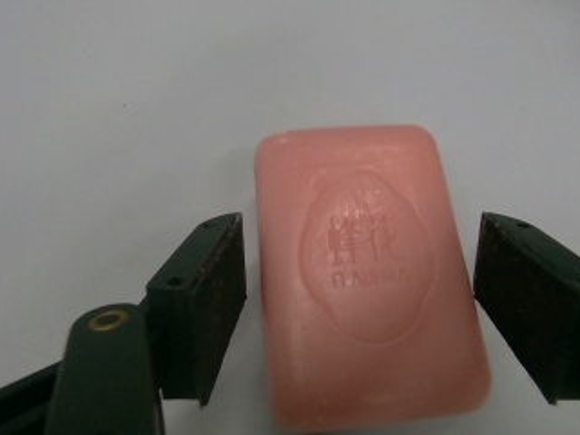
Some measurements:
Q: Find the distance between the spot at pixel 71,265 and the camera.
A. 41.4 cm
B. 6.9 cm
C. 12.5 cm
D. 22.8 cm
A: C
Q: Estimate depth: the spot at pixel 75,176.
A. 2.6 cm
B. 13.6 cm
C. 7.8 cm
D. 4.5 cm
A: B
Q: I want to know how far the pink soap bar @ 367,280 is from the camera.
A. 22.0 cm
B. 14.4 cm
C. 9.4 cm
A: C
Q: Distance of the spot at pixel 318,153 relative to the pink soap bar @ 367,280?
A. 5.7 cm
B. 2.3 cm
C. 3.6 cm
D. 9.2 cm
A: C
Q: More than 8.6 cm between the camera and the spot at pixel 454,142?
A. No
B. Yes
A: B
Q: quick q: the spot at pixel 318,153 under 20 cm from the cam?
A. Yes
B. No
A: A
